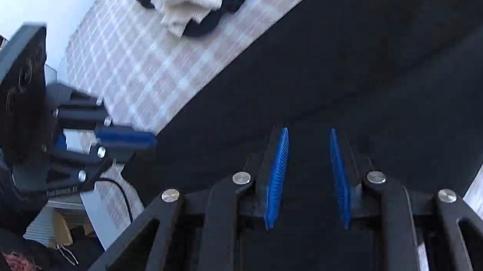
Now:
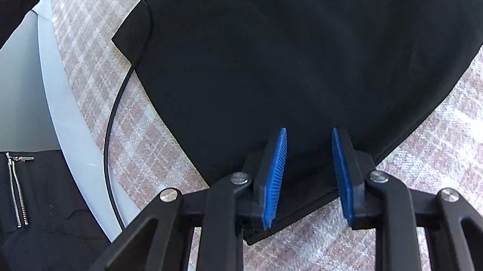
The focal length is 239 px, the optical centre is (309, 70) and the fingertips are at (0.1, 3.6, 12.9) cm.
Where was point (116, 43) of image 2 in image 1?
[125, 176]
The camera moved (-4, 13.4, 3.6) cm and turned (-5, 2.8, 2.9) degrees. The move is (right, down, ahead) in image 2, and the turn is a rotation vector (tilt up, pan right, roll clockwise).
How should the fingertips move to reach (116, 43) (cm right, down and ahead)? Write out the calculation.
In image 1: (125, 176)
Lens distortion: too large to triangulate
Depth by eye ≈ 15.6 cm
Right of the camera ≈ -16.6 cm
Down from the camera ≈ -2.4 cm
From the fingertips = (right, down, depth) - fingertips = (-16.6, -2.4, 15.6) - (0.1, 3.6, 12.9) = (-16.7, -6.0, 2.7) cm
Would the fingertips close on that exact spot? no
